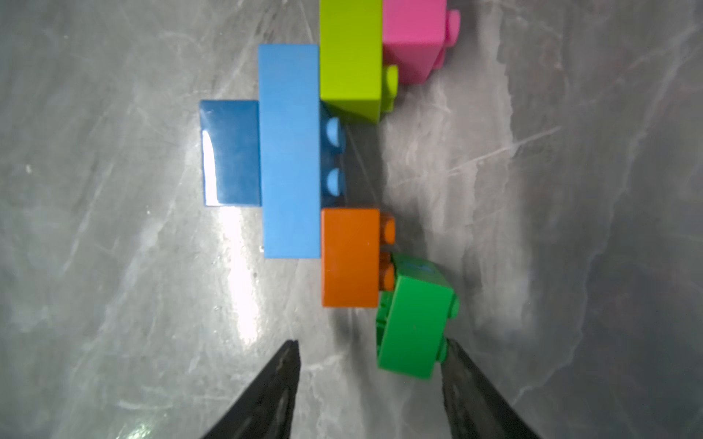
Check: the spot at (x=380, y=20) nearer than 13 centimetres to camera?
Yes
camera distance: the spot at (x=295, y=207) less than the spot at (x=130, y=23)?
Yes
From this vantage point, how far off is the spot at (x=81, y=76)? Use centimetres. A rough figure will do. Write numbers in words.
Eleven centimetres
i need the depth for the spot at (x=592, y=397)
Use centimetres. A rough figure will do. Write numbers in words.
Twelve centimetres
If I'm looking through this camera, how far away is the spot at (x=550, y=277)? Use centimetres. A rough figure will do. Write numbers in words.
Eleven centimetres
